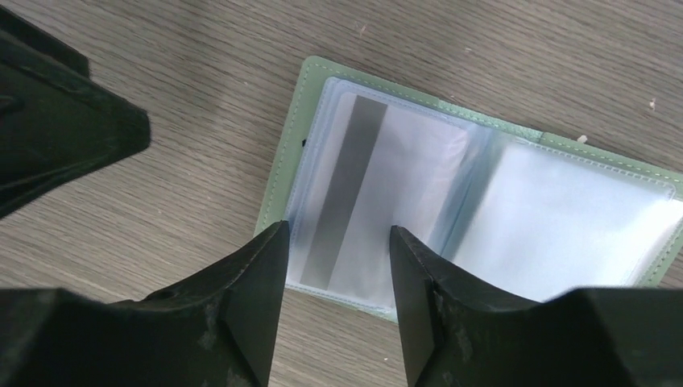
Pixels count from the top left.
(1) What's the fingertip-to-target distance if the target is the card holder at (553, 222)?
Solution: 9.0 centimeters
